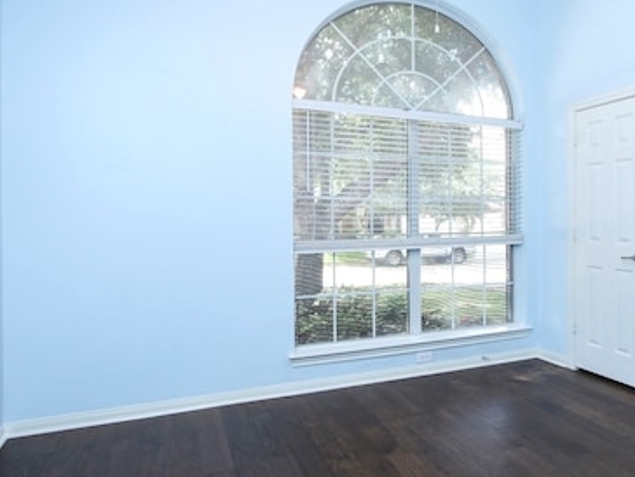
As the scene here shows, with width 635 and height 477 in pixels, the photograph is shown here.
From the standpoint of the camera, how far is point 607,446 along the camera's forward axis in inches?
88.8

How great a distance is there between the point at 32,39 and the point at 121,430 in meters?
2.20

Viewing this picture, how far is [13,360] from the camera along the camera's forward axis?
3019 millimetres

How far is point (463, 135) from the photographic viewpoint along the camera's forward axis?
12.1 feet

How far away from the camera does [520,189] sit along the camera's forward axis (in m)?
3.80

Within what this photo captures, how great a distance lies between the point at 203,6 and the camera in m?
3.16

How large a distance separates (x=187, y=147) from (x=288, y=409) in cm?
171

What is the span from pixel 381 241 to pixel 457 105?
1262mm

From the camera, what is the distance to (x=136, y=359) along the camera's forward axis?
10.3 ft

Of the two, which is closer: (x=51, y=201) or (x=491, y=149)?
(x=51, y=201)

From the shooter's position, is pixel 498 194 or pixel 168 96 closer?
pixel 168 96

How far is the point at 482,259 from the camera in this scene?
12.5 feet

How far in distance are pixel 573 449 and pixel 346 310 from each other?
1.75 meters

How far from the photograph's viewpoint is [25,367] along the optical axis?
9.96 ft

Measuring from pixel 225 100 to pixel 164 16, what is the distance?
23.1 inches

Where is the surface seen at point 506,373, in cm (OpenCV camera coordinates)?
(142, 101, 348)

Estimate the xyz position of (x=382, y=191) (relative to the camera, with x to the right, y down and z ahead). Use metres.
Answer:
(0.50, -0.35, 3.54)

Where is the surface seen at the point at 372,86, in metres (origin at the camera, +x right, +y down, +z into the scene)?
(0.42, -1.12, 3.52)

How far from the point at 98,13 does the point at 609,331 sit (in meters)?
3.80

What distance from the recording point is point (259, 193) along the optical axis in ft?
10.7
